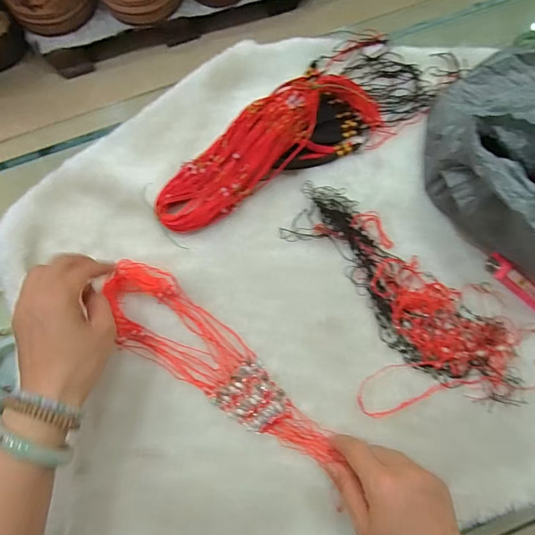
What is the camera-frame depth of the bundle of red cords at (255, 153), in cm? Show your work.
Opposite edges: (155, 213), (366, 93)
Real size across the line of sight ~ 27.1 cm
Size in the image = sqrt((366 - 155)**2 + (213 - 93)**2) = 243 px
Focal length ~ 410 px
Depth = focal length * real size / size in the image = 410 * 27.1 / 243 = 45.7 cm
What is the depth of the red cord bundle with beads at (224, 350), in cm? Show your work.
Opposite edges: (114, 267), (335, 461)
Real size across the line of sight ~ 29.9 cm
Size in the image = sqrt((335 - 114)**2 + (461 - 267)**2) = 294 px
Depth = focal length * real size / size in the image = 410 * 29.9 / 294 = 41.7 cm
